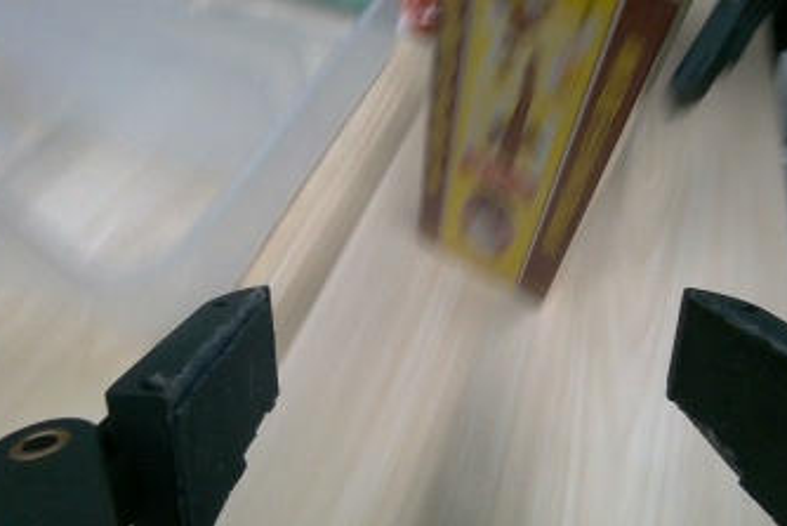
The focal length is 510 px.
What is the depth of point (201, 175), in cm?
22.6
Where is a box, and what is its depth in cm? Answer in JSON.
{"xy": [545, 62], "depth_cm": 13.5}
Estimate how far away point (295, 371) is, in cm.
17.8
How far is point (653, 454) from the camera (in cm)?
16.9
